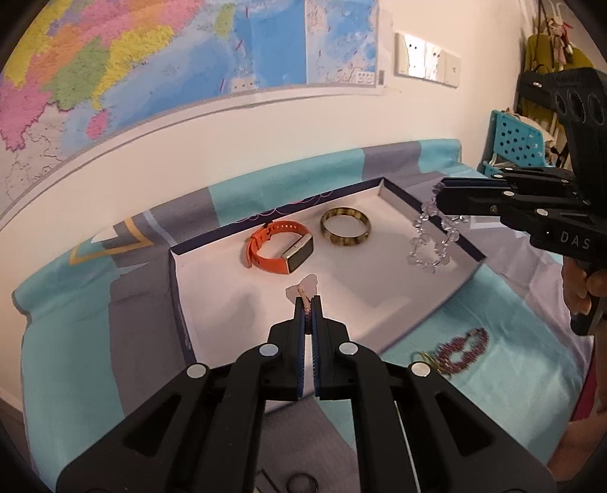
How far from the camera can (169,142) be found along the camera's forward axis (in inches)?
8.95

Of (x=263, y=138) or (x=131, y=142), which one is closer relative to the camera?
(x=131, y=142)

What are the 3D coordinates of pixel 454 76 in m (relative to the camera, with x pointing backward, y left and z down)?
(-0.360, -0.356, -0.399)

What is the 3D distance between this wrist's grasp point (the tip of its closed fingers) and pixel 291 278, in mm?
98

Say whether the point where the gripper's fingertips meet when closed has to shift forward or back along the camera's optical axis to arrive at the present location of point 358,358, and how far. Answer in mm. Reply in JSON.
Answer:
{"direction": "back", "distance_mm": 57}

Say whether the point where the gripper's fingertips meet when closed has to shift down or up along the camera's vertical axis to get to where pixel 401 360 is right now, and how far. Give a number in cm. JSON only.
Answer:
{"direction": "down", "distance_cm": 6.2}

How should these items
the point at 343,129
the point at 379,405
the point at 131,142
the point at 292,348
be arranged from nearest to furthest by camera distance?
1. the point at 379,405
2. the point at 292,348
3. the point at 131,142
4. the point at 343,129

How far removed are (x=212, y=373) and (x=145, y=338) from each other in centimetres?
16.8

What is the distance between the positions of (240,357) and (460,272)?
25.3 centimetres

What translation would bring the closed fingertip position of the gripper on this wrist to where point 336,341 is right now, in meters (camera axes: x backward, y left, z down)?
(0.044, -0.013, 0.004)

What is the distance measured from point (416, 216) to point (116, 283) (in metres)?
0.40

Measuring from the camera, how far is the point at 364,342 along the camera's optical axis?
178 mm

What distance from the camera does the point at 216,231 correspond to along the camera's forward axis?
0.785 ft

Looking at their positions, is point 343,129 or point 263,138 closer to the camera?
point 263,138

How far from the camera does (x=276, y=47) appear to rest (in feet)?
0.70

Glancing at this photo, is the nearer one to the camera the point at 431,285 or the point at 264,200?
the point at 431,285

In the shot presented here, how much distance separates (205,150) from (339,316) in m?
0.25

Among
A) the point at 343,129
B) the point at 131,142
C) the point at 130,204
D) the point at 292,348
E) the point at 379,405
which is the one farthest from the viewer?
the point at 343,129

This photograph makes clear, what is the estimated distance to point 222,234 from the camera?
0.24 m

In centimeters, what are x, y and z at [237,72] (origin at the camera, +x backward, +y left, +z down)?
(-21.5, 8.2, -20.6)

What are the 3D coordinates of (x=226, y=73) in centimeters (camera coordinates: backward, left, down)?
(-21.0, 9.3, -20.3)

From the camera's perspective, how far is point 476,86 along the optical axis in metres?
0.42

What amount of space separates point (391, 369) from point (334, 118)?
343 mm

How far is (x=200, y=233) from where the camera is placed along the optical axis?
0.30m

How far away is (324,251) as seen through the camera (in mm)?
252

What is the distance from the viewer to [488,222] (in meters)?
0.29

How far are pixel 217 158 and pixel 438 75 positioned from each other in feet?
1.56
